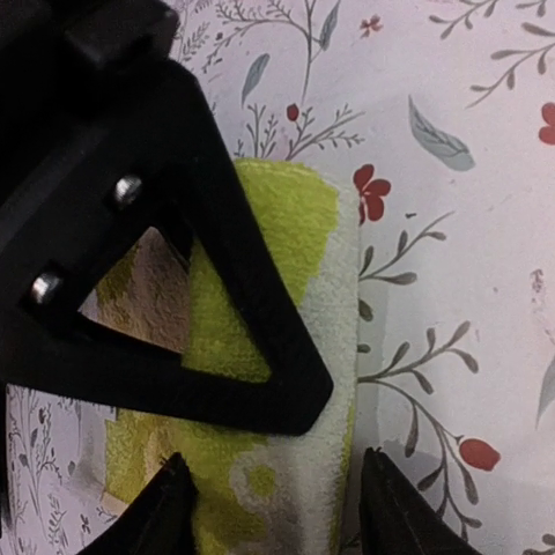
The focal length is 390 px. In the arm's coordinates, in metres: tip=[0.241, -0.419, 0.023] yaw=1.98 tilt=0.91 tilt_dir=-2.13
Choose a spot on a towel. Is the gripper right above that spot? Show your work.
Towel: pixel (271, 490)
Where the gripper would land: (280, 470)
Error right in the image ≈ 0.007 m (measured in the arm's xy plane; from this camera angle, the point appears left of the landing spot)
Error up in the image ≈ -0.002 m
Image right, in the arm's axes = (cos(yaw), sin(yaw)) = (cos(1.98), sin(1.98)) = (-0.398, 0.917)
Image up, in the arm's axes = (-sin(yaw), cos(yaw)) = (-0.917, -0.398)
Move = error right × image right + error up × image up = 0.007 × (-0.398, 0.917) + (-0.002) × (-0.917, -0.398) = (-0.001, 0.007) m
New position = tip + move = (0.241, -0.419) + (-0.001, 0.007) = (0.240, -0.412) m
Length of the move = √((-0.001)² + 0.007²) = 0.007 m
Lined up (within 0.02 m)? 0.007 < 0.02, so yes
